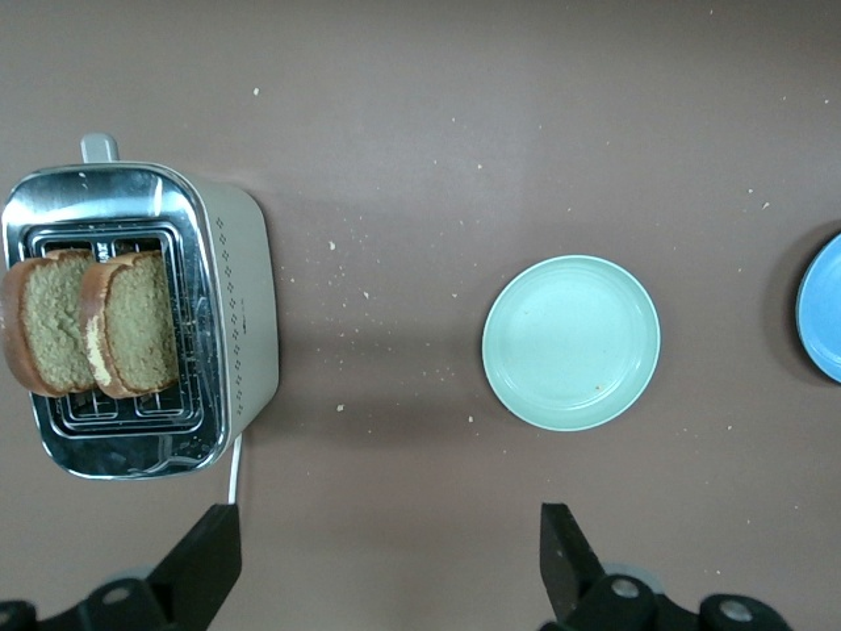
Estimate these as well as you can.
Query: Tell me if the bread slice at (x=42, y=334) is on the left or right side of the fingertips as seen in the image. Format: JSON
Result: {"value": "left"}
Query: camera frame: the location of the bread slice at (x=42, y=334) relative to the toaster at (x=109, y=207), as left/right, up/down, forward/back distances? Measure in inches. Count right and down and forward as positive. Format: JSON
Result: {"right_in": -1.4, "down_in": 3.7, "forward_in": -0.7}
